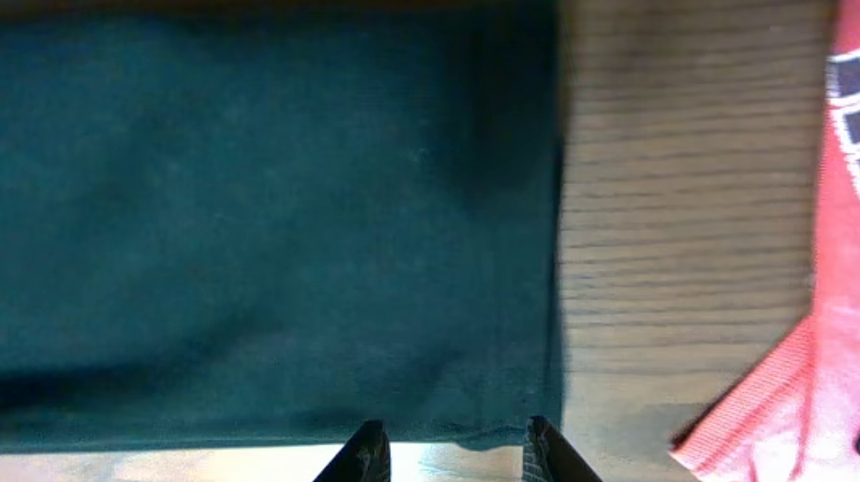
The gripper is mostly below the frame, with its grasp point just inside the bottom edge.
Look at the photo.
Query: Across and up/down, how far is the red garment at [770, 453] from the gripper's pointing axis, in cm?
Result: Right 12.3 centimetres, then down 8.0 centimetres.
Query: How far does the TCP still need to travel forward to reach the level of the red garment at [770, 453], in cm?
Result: 8.4 centimetres.
